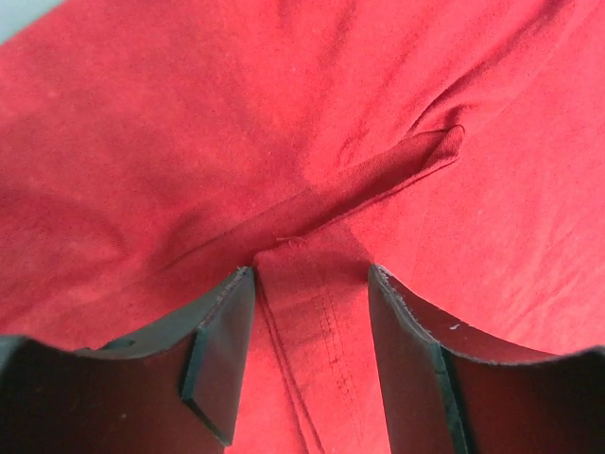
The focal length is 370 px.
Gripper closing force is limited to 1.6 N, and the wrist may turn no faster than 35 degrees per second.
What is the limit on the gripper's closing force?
1.6 N

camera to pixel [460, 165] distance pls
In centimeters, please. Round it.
17 centimeters.

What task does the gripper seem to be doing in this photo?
It seems to be handling a piece of cloth, perhaps to fold or straighten it.

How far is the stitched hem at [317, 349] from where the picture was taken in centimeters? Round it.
16 centimeters.

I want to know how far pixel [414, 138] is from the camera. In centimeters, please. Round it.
16 centimeters.

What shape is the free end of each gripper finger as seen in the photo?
Each finger narrows toward a blunt, rounded tip.

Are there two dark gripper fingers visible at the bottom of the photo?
Yes, two dark gripper fingers are visible at the bottom.

